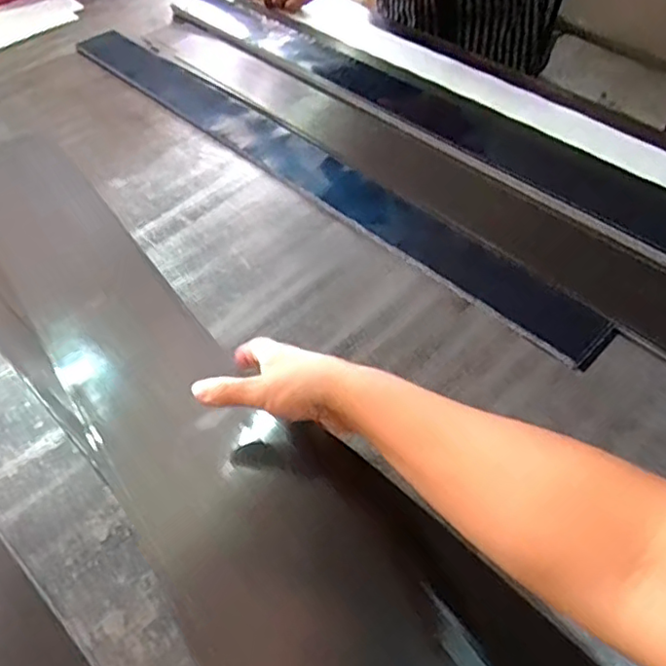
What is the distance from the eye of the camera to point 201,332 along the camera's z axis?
1.899 ft

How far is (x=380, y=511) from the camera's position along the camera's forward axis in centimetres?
42.7

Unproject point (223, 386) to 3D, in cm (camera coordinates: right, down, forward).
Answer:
(-7.9, 3.8, 44.9)

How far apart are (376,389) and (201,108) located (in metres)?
0.623

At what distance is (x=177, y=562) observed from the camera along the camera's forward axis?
0.405 metres

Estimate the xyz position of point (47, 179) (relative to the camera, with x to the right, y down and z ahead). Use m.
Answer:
(-0.341, -0.183, 0.741)

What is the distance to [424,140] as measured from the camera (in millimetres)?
791

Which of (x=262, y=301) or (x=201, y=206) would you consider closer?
(x=262, y=301)

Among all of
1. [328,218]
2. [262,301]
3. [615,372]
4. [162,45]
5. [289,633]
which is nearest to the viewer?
[289,633]

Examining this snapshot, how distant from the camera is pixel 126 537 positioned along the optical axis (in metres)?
0.471

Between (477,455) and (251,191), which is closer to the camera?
(477,455)

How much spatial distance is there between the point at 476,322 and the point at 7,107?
72.0 centimetres

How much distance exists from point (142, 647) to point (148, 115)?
2.247 feet

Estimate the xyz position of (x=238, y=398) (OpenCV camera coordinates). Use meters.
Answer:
(-0.067, 0.046, 0.439)

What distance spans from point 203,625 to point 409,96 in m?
0.710

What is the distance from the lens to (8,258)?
65.4 centimetres

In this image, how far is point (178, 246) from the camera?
67.5 cm

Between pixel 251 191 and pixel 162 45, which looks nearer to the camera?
pixel 251 191

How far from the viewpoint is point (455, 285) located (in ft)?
2.053

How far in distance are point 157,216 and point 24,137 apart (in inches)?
9.78

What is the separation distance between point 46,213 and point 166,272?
168 mm

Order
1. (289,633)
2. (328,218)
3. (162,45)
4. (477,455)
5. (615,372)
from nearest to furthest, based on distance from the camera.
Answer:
(477,455), (289,633), (615,372), (328,218), (162,45)

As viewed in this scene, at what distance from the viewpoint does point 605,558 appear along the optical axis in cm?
27.8
